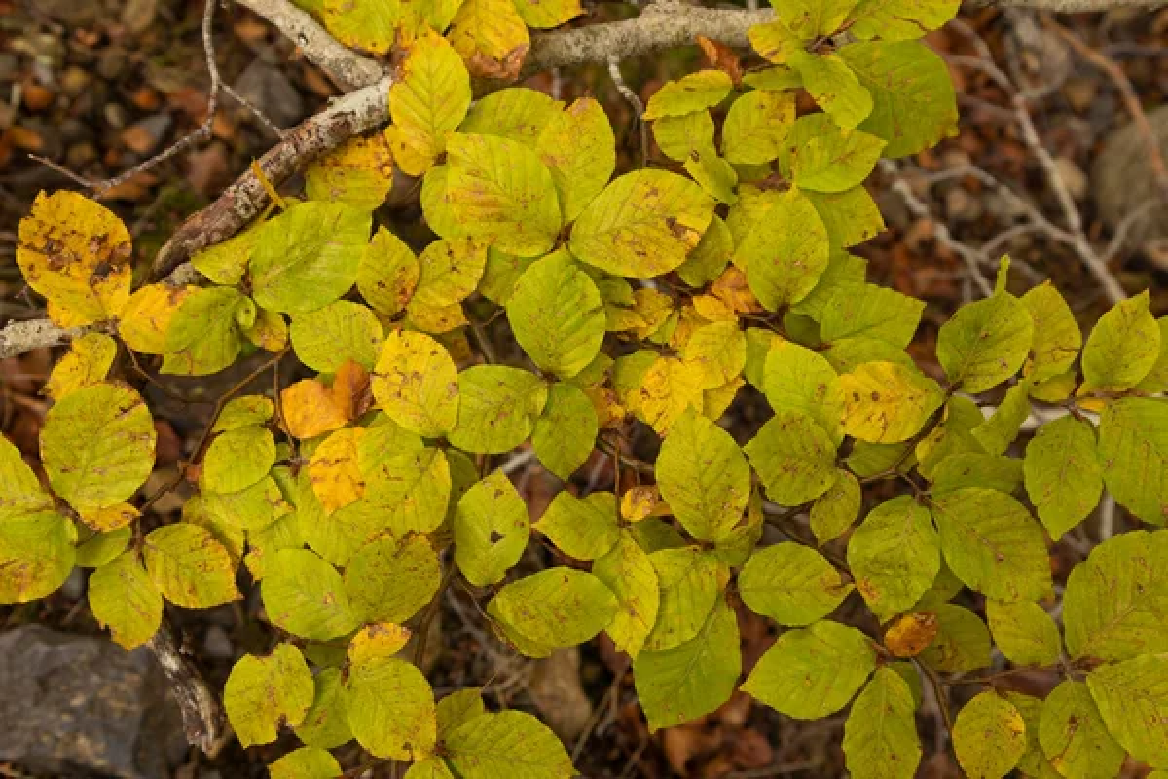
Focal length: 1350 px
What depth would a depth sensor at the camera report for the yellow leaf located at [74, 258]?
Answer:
571 mm
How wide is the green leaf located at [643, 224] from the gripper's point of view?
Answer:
44 mm
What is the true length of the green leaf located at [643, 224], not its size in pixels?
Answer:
61 mm
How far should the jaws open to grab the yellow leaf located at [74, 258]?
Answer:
48 mm
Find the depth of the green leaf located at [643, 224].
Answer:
557 mm
